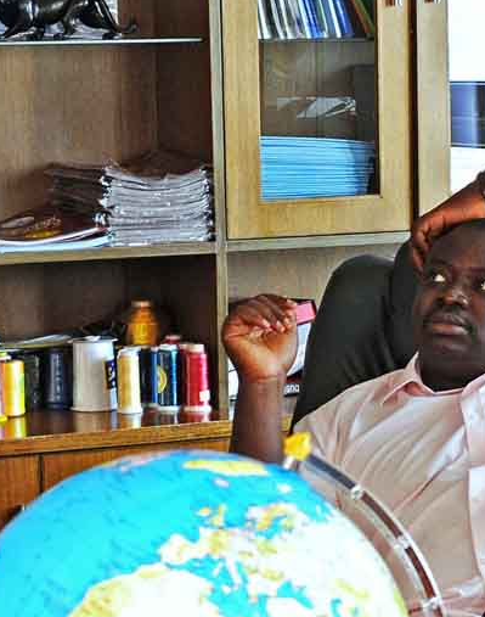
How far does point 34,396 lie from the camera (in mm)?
3625

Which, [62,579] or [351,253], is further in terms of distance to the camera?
[351,253]

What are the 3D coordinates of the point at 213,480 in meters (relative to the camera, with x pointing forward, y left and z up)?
(1.01, 0.02, -0.10)

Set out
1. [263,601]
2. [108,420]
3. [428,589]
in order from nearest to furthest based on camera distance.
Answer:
1. [263,601]
2. [428,589]
3. [108,420]

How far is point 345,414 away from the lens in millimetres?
2754

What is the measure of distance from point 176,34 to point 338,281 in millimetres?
997

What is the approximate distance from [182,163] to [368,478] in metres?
1.19

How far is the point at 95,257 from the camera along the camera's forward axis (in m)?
3.51

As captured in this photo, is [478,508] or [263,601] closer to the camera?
[263,601]

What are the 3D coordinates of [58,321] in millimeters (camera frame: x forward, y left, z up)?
(3832, 388, -28)

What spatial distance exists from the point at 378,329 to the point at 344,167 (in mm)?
912

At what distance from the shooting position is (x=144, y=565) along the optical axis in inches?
37.0

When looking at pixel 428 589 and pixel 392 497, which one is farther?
pixel 392 497

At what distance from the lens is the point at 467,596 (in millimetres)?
2457

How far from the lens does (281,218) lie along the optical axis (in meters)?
3.65

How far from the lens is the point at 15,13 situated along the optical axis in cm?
354

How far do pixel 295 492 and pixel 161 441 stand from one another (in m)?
2.46

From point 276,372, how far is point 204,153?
137cm

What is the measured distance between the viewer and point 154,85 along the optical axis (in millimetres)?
3866

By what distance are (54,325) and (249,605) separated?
9.61 feet

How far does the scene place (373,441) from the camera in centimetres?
268

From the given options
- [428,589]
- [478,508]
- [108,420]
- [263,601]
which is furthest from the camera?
[108,420]

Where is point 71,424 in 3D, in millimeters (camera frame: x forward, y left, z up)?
(3467, 328, -221)
